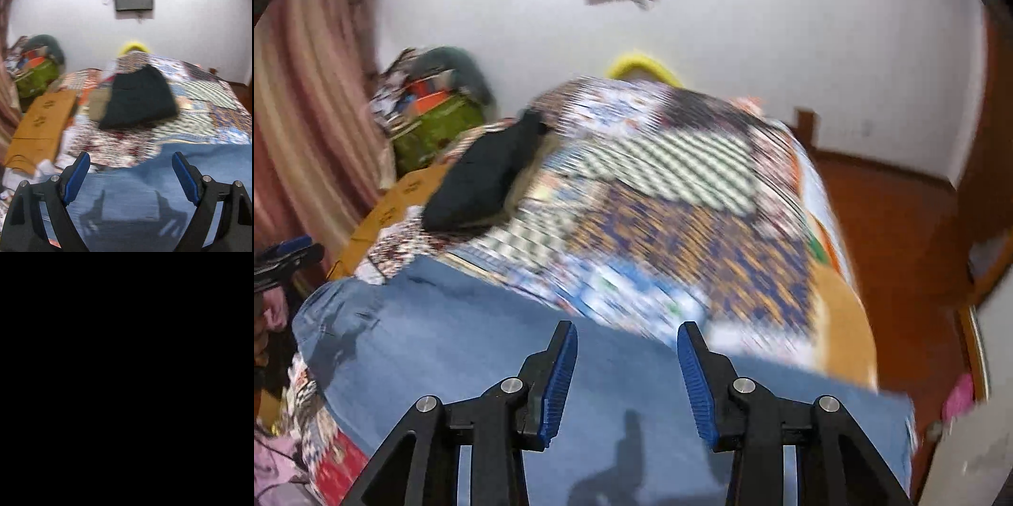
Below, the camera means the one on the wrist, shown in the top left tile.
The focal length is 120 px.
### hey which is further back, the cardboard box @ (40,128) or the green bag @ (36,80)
The green bag.

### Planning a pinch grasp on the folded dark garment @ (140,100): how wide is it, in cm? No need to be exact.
Approx. 21 cm.

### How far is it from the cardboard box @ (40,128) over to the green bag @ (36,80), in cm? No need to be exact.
Approx. 90 cm.

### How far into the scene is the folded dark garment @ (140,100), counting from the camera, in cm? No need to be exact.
Approx. 37 cm.

